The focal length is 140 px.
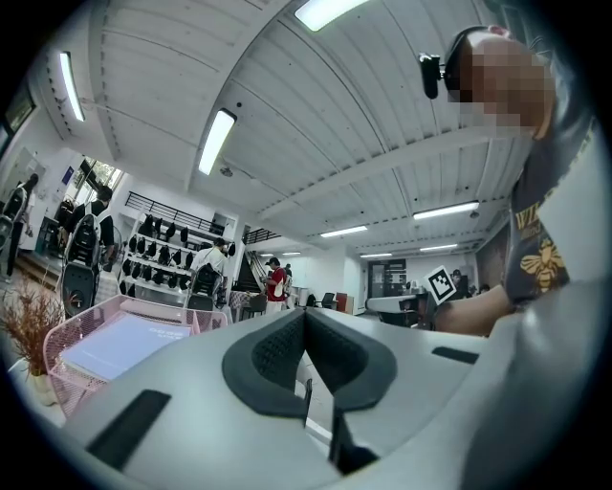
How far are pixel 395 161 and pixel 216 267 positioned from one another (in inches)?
104.91

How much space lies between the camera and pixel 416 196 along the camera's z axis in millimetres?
2277

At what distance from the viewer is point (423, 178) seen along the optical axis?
6.013 feet

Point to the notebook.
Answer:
[120, 343]

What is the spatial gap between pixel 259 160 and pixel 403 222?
338.4cm

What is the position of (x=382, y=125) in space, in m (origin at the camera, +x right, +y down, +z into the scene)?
(0.890, -1.307, 1.263)

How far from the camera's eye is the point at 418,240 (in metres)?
4.191

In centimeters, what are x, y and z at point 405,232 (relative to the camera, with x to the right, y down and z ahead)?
(298.9, -26.5, 375.4)

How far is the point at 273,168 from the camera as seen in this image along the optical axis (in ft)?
7.168

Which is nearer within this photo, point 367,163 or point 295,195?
point 367,163

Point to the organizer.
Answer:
(60, 337)

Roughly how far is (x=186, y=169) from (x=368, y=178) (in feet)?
10.255

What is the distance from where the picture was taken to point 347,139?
153.1 centimetres

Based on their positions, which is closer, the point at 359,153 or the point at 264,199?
the point at 359,153

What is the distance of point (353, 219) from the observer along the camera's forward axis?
3533 mm

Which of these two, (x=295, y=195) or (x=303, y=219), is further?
(x=303, y=219)

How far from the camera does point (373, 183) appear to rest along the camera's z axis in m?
2.209

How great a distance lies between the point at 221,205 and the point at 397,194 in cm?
384.8

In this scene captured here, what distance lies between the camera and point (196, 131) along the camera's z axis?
52.53 inches
